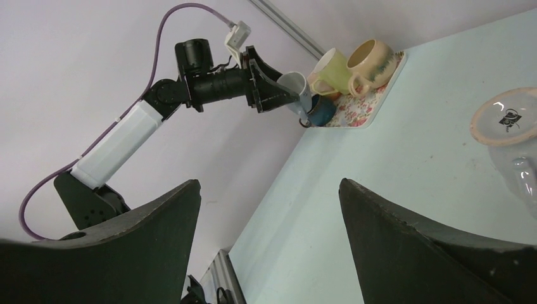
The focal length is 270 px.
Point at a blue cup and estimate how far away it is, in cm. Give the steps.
Pixel: (321, 113)
Edges: (317, 125), (326, 97)
Size in the image = √((326 − 317)² + (125 − 97)²) = 29 px
Real size ≈ 8.2 cm
Depth = focal length × real size ÷ size in the image = 270 × 8.2 ÷ 29 = 76.3 cm
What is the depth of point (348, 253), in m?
0.449
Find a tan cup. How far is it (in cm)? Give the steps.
Pixel: (372, 63)
Edges: (352, 74), (394, 53)
Size in the image = √((394 − 352)² + (74 − 53)²) = 47 px
Real size ≈ 10.0 cm
Depth = focal length × real size ÷ size in the image = 270 × 10.0 ÷ 47 = 57.4 cm
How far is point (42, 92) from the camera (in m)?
0.704
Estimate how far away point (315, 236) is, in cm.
54.5
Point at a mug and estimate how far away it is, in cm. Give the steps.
Pixel: (330, 69)
Edges: (329, 94), (335, 48)
Size in the image = √((335 − 329)² + (94 − 48)²) = 46 px
Real size ≈ 12.6 cm
Depth = focal length × real size ÷ size in the image = 270 × 12.6 ÷ 46 = 74.0 cm
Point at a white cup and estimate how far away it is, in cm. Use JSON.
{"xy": [293, 80], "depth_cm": 58.3}
